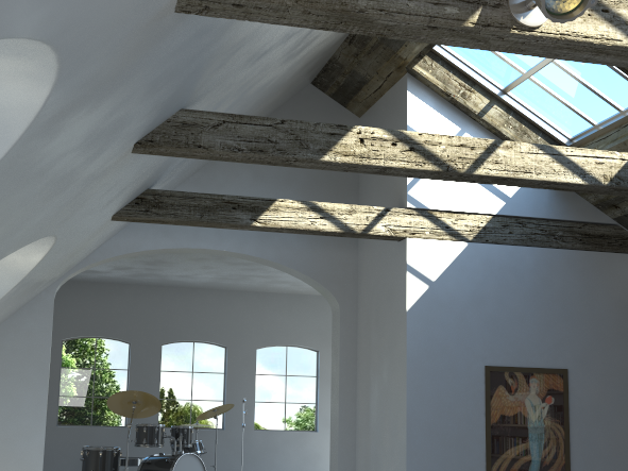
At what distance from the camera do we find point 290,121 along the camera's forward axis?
5.46 metres

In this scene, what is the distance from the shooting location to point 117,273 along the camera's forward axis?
12353 mm

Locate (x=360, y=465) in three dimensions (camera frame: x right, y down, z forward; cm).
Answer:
(41, 204, 836)

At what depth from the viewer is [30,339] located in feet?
26.0

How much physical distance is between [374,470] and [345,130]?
142 inches

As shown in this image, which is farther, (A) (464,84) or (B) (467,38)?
(A) (464,84)

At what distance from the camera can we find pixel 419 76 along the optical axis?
787 centimetres

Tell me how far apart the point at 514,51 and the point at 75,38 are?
5.85 ft

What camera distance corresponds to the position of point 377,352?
26.7 feet

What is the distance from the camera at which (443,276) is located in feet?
25.2

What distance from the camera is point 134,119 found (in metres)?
4.63

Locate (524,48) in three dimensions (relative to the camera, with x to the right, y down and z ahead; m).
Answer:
(0.83, -0.74, 3.78)

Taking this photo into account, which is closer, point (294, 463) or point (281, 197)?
point (281, 197)

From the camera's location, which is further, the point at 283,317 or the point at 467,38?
the point at 283,317

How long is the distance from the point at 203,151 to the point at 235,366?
8597mm

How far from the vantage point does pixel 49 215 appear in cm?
519

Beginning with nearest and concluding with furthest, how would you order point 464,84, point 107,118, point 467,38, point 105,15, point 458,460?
point 105,15 → point 467,38 → point 107,118 → point 458,460 → point 464,84

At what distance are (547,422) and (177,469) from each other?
4.77m

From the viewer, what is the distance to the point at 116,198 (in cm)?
644

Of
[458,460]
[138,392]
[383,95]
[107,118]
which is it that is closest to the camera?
[107,118]

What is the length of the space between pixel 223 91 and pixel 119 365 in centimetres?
817

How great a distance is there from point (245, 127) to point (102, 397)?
8.61m

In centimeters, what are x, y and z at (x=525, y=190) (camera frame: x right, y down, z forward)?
(178, -37, 801)
